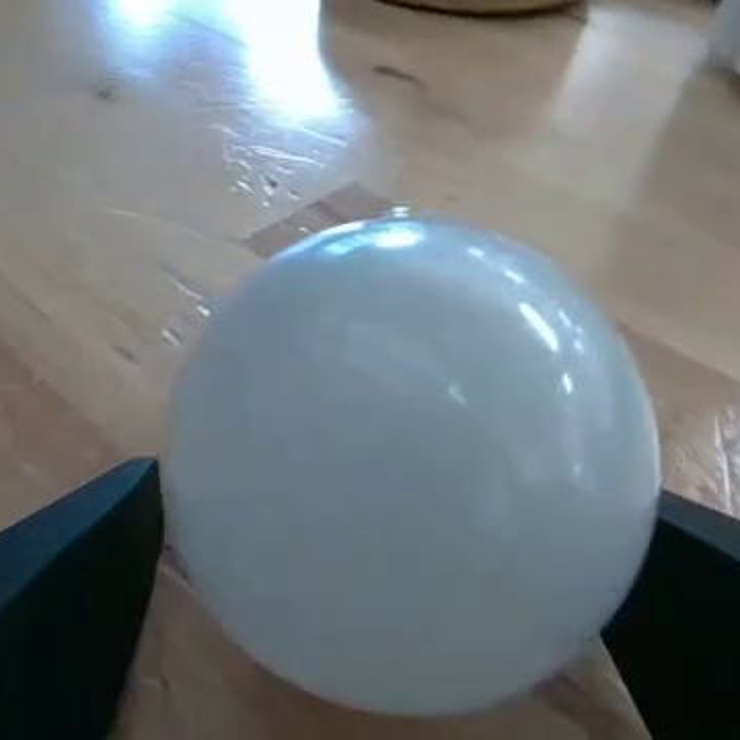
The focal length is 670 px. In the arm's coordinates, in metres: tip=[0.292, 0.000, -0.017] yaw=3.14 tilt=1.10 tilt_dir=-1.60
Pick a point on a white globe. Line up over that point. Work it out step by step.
White globe: pixel (408, 469)
Where the gripper would land: (364, 486)
Error right in the image ≈ -0.001 m
Error up in the image ≈ -0.019 m (measured parallel to the ground, though from here the point appears above the landing spot)
Image right, in the arm's axes = (cos(yaw), sin(yaw)) = (cos(3.14), sin(3.14)) = (-1.000, 0.002)
Image up, in the arm's axes = (-sin(yaw), cos(yaw)) = (-0.002, -1.000)
Move = error right * image right + error up * image up = -0.001 * (-1.000, 0.002) + (-0.019) * (-0.002, -1.000) = (0.001, 0.019) m
New position = tip + move = (0.292, 0.000) + (0.001, 0.019) = (0.293, 0.019) m
Length of the move = sqrt(0.001^2 + 0.019^2) = 0.019 m
Lined up to begin with (within 0.02 m)? 0.019 < 0.02, so yes
